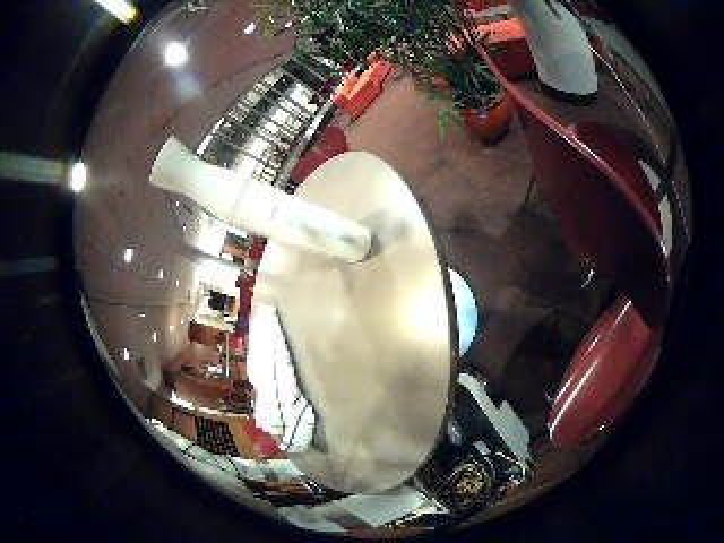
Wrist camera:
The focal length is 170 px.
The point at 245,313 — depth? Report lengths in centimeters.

118.2 centimeters.

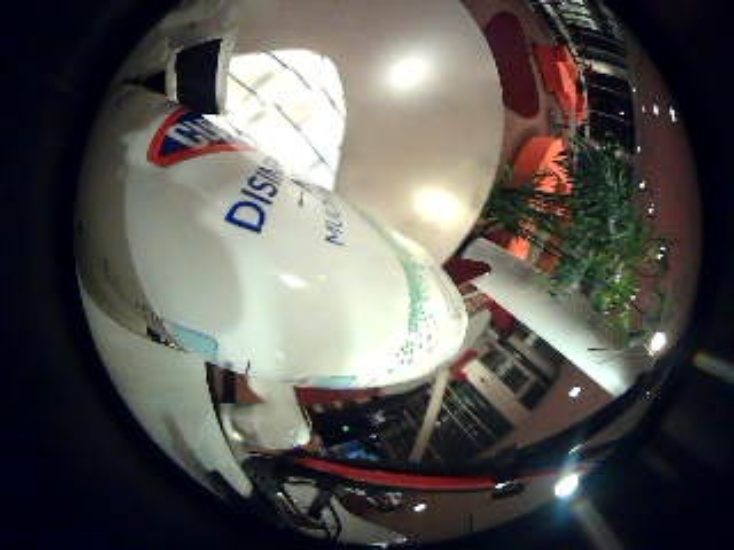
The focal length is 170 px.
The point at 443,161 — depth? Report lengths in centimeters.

35.7 centimeters.

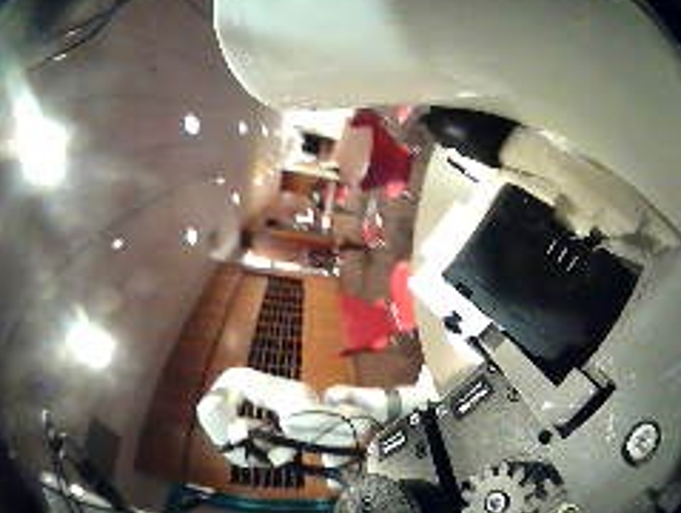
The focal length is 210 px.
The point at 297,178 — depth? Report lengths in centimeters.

564.4 centimeters.

